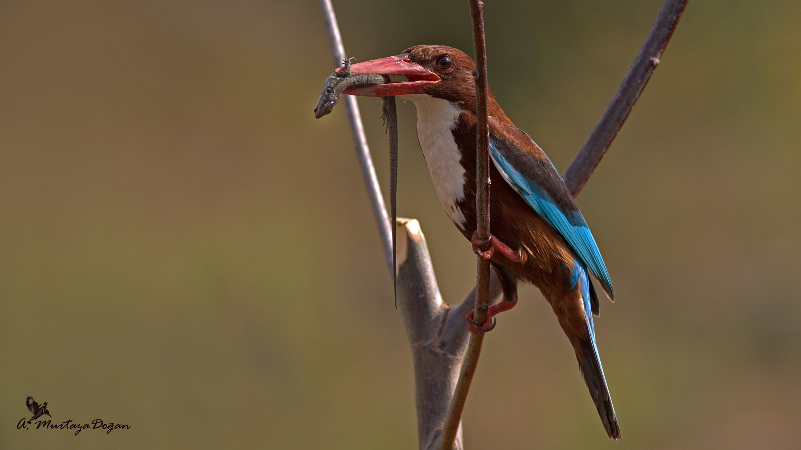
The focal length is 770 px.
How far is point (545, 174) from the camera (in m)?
0.406
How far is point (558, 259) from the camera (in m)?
0.410
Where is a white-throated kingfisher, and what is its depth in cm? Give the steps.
Position in the image: (514, 199)
Edge pixels: (409, 49), (617, 436)
Size in the image = √((617 - 409)² + (436 - 49)²) = 439 px
Actual size ≈ 23.0 cm
Depth = focal length · actual size / size in the image = 770 · 23.0 / 439 = 40.3 cm
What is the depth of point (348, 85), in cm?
35.5
